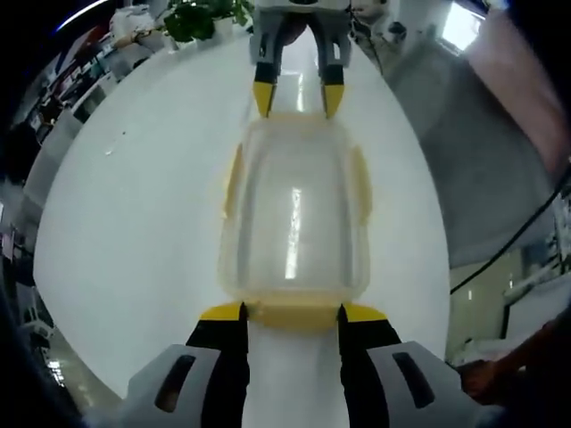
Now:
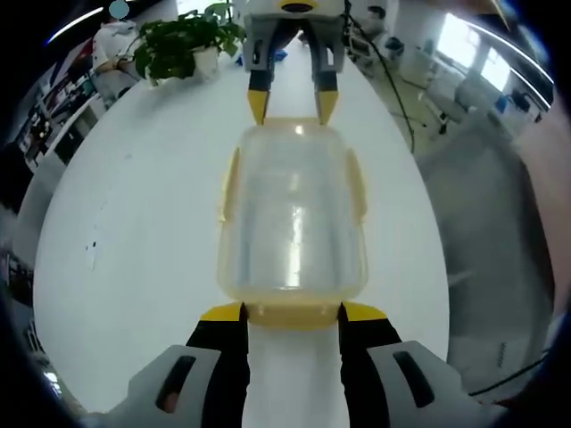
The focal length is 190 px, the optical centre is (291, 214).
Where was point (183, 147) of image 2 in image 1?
[209, 71]
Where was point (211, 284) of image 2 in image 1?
[222, 119]
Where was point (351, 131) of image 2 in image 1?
hidden
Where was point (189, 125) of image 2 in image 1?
[213, 62]
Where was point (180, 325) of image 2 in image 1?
[190, 147]
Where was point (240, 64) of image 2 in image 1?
[250, 32]
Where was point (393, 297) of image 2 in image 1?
[362, 130]
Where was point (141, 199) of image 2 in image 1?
[173, 97]
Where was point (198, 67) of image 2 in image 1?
[217, 30]
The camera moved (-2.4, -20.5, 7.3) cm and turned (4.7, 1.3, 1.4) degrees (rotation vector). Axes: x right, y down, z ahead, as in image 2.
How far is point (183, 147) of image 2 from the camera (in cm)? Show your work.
Same point in image 1: (209, 71)
Lens distortion: too large to triangulate
Depth by eye: about 29.9 cm
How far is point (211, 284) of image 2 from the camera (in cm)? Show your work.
Same point in image 1: (222, 119)
Lens distortion: too large to triangulate
Depth by eye: about 19.4 cm
